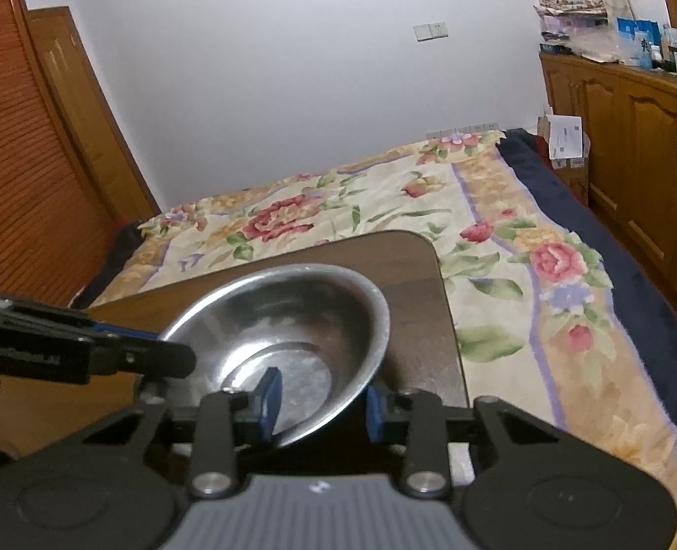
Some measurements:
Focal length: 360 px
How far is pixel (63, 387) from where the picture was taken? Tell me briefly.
25.6 centimetres or so.
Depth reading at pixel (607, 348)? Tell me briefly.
Estimated at 41.1 centimetres.
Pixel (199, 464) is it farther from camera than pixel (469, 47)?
No
